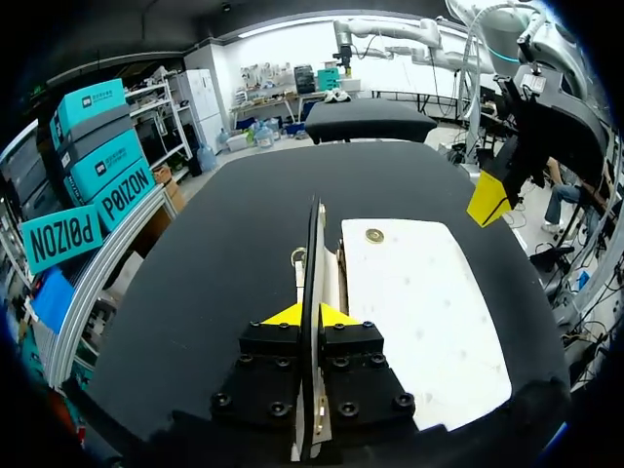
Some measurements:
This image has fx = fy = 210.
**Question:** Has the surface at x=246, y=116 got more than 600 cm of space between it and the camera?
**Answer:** Nope.

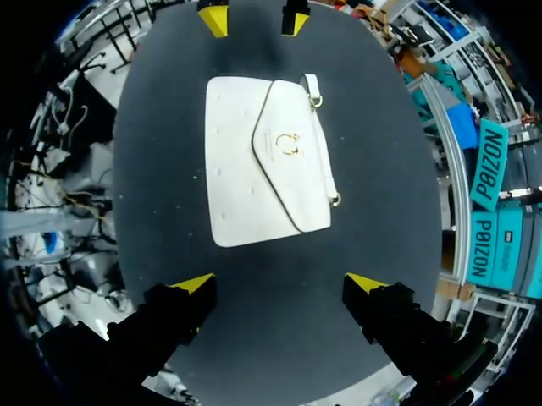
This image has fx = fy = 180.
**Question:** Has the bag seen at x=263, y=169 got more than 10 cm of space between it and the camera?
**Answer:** Yep.

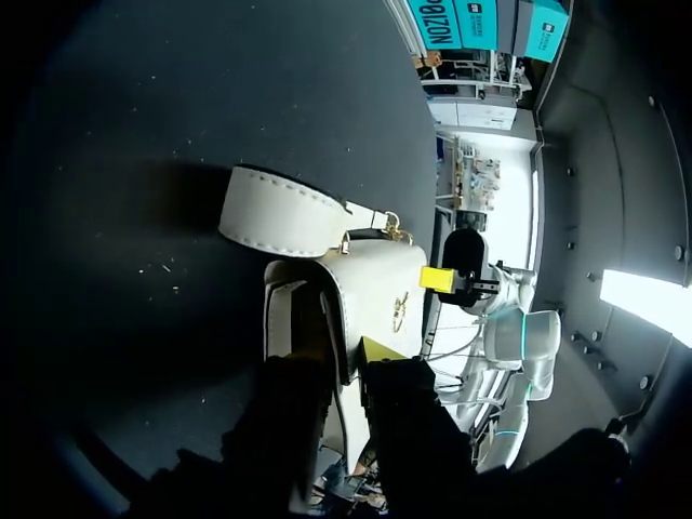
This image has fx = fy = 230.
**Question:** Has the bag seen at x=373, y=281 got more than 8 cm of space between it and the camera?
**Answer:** Yep.

